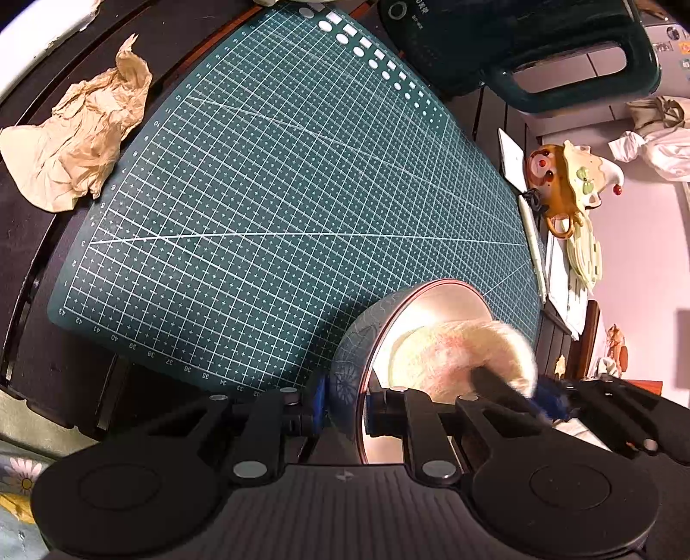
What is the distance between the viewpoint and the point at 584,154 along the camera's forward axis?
305 mm

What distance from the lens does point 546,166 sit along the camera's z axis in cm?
33.0

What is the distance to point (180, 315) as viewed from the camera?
13.9 cm

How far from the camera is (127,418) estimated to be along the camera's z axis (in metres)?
0.123

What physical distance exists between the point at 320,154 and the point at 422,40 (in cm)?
17.4

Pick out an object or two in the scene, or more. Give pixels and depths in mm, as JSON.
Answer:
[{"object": "mat", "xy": [280, 194], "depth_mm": 169}]

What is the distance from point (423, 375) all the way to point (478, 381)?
0.032m

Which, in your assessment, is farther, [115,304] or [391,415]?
[115,304]

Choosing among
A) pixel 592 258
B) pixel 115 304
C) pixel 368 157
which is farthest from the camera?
pixel 592 258

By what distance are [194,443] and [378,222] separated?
0.179 meters

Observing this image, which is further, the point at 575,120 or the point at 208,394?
the point at 575,120

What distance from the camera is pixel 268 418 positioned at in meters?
0.080

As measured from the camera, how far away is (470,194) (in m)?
0.278

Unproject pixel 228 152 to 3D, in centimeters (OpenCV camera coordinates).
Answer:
(-6.2, -7.9, 15.0)

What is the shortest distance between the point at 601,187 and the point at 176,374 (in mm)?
488

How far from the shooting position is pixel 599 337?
0.721 m

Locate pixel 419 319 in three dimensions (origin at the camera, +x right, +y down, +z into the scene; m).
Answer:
(0.041, 0.010, 0.173)

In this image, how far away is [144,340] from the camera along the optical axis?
129 mm
